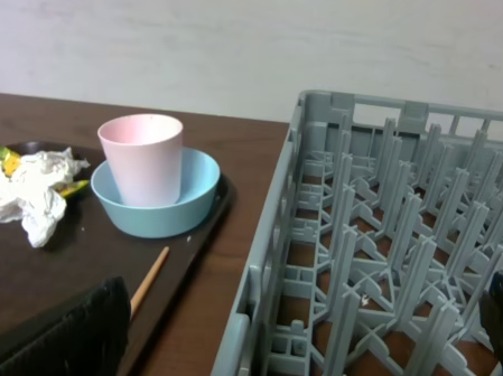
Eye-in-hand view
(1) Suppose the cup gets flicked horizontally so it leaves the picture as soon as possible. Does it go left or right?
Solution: left
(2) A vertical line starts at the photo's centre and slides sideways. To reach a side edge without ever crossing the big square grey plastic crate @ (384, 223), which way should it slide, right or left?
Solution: left
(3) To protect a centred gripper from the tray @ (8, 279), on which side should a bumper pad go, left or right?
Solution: left
